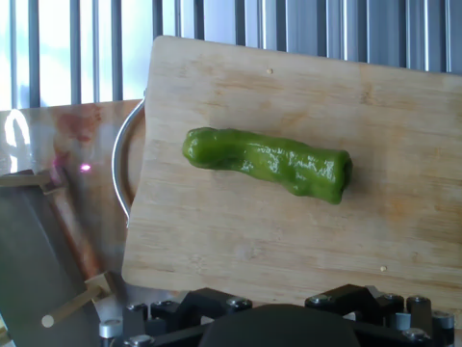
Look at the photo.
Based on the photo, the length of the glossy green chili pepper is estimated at 5.7 in.
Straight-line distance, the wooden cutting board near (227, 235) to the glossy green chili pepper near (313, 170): 4.3 in.
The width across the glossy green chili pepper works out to 1.5 in.
